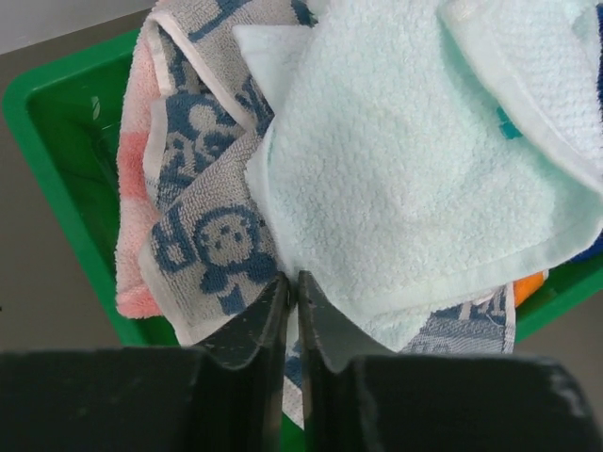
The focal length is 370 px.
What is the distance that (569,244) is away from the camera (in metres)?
0.137

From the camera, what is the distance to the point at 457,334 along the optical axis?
193mm

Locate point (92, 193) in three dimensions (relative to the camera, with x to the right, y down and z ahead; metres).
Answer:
(-0.116, -0.020, 0.204)

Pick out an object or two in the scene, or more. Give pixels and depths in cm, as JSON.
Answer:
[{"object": "green tray", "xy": [56, 179], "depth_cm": 17.9}]

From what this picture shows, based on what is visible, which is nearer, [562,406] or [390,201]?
[562,406]

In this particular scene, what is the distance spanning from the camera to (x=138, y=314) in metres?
0.162

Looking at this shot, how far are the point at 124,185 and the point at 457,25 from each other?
15.1cm

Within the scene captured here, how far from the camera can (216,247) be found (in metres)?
0.139

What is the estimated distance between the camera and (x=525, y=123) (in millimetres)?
126

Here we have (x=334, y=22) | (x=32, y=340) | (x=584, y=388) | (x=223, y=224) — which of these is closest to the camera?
(x=334, y=22)

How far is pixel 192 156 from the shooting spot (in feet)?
0.474

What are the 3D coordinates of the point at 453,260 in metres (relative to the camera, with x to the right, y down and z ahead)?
(0.059, 0.012, 0.143)

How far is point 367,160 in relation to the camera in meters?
0.127

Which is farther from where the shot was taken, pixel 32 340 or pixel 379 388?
pixel 32 340

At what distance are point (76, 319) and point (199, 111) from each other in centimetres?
16.5

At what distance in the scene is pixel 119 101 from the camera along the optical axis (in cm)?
21.4

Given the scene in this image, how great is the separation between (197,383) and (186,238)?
106 mm

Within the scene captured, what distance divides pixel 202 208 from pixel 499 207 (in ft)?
0.362
